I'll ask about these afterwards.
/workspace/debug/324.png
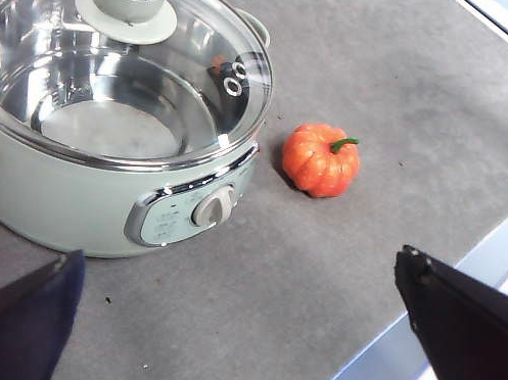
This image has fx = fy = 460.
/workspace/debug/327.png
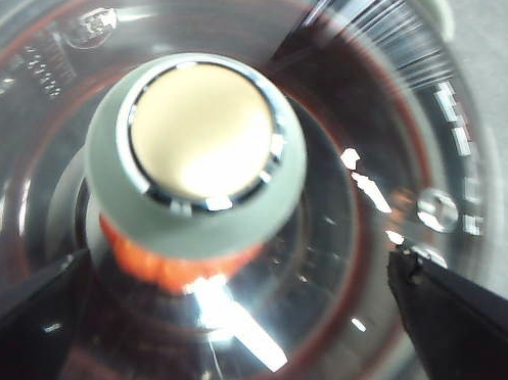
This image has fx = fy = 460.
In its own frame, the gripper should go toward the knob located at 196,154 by 1.3cm left and 3.0cm up.
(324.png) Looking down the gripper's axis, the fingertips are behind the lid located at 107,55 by 35.0cm.
